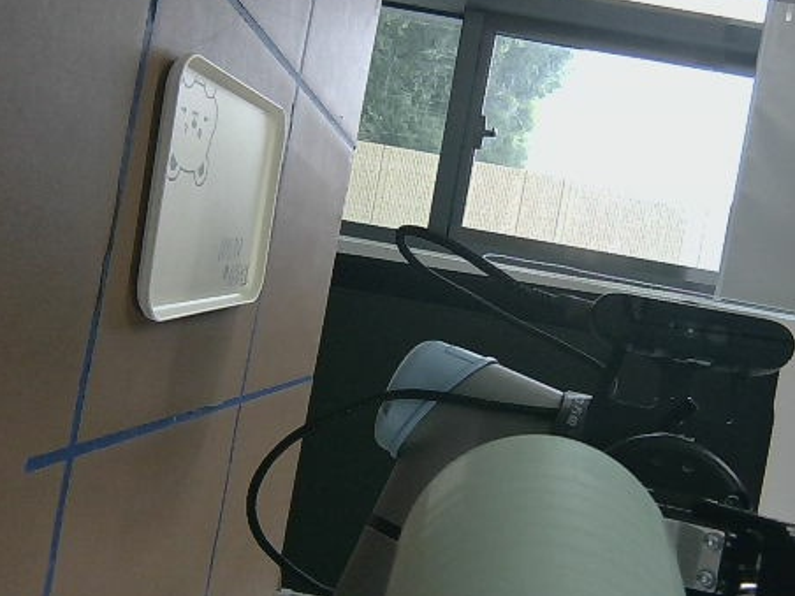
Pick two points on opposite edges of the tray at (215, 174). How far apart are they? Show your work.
Actual size ≈ 22.1 cm
Opposite edges: (196, 313), (230, 77)
Apparent size = √((230 - 196)² + (313 - 77)²) = 238 px
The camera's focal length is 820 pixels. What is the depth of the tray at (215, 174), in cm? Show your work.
Distance = focal length × actual size / apparent size = 820 × 22.1 / 238 = 76.1 cm
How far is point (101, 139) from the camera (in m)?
0.558
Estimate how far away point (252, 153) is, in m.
0.871
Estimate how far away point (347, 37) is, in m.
1.210
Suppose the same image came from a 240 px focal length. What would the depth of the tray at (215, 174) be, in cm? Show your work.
Distance = focal length × actual size / apparent size = 240 × 22.1 / 238 = 22.3 cm
